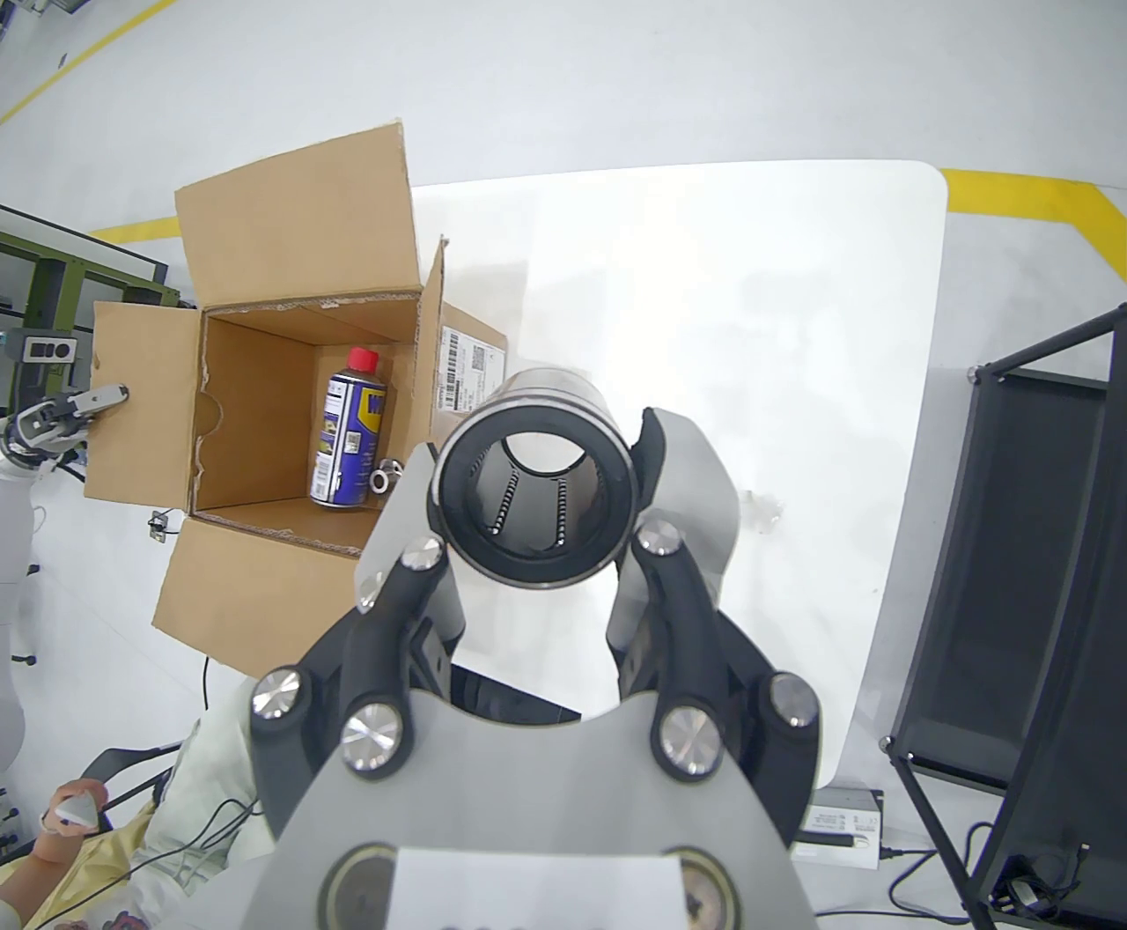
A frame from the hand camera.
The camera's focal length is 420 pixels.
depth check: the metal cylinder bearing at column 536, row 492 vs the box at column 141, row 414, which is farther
the box

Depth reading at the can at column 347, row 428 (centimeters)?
49.6 cm

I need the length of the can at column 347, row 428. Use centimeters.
19.4 cm

